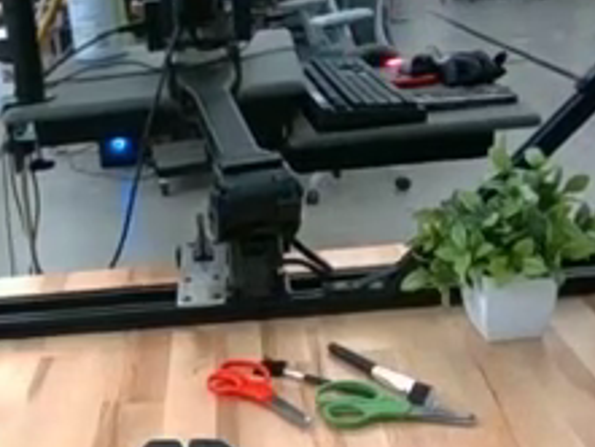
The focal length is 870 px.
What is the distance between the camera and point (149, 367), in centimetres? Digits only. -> 80.0
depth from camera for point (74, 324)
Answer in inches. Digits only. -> 34.7
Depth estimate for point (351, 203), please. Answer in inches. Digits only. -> 150.4
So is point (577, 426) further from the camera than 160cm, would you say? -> No.
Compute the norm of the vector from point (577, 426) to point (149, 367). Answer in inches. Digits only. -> 14.1
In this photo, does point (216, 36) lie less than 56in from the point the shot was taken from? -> Yes.
